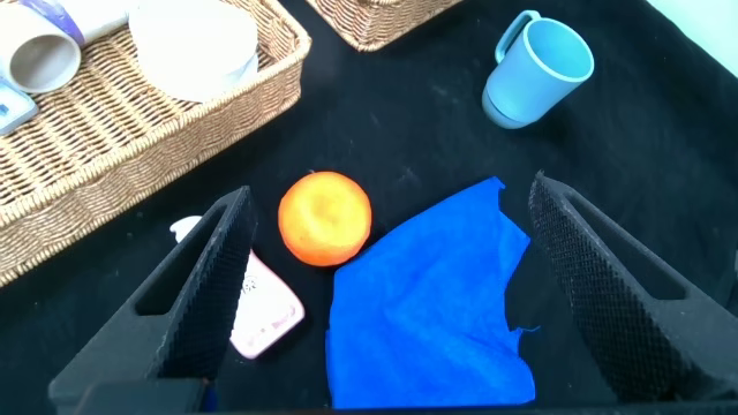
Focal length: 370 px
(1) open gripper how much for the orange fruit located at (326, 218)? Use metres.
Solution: 0.071 m, roughly.
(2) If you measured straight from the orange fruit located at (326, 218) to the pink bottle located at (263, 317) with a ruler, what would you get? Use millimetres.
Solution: About 83 mm apart.
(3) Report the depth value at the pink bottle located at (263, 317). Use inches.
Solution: It's 10.2 in away.
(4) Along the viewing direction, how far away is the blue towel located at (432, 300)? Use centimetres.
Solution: 28.8 cm, roughly.
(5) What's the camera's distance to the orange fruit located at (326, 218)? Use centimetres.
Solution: Somewhere near 27.7 cm.
